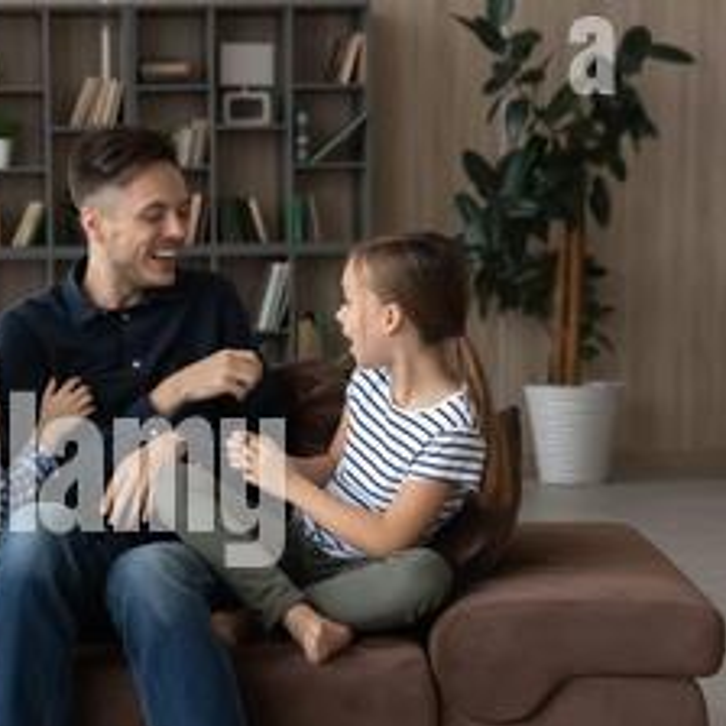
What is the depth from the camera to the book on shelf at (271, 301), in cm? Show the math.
Opposite edges: (284, 260), (267, 333)
True span parallel to the image plane ≈ 31.7 cm
Span in pixels = sqrt((284 - 267)^2 + (333 - 260)^2) = 75 px
Focal length ≈ 1790 px
Depth = focal length * true span / span in pixels = 1790 * 31.7 / 75 = 756.6 cm
